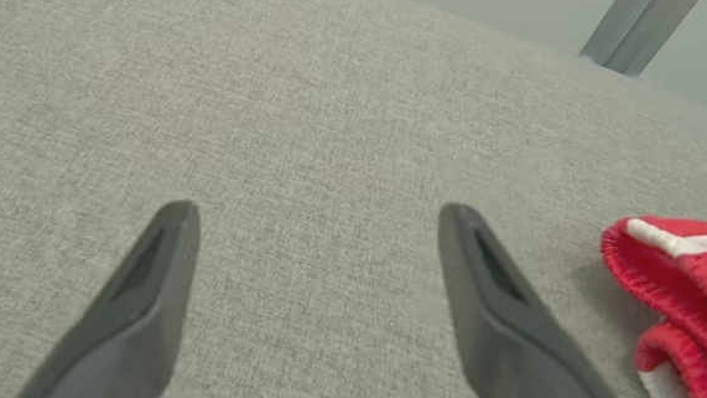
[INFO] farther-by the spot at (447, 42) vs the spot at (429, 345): 15.3 cm.
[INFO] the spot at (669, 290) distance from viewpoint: 21.2 cm.
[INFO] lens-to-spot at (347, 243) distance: 21.8 cm.
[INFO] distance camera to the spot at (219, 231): 20.6 cm.
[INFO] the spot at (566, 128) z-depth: 31.8 cm.
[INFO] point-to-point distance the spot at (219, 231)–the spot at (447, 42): 20.5 cm.
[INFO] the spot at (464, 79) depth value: 32.3 cm.
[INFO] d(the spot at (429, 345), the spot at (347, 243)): 4.5 cm.
